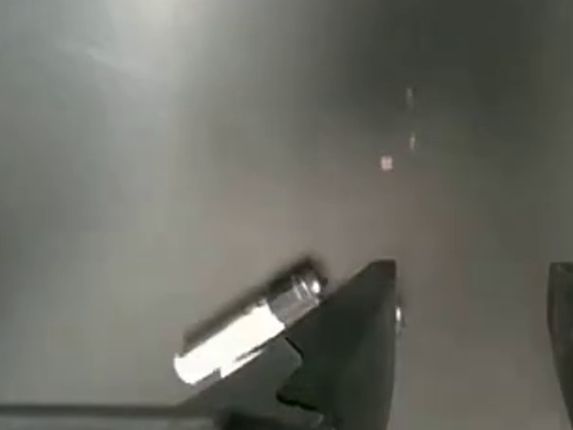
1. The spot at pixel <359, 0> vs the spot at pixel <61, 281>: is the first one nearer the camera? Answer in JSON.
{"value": true}
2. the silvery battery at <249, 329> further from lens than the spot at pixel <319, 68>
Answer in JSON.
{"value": true}
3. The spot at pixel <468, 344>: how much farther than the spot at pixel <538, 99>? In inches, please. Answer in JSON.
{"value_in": 1.3}
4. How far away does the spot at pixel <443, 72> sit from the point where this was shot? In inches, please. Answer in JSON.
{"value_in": 5.6}
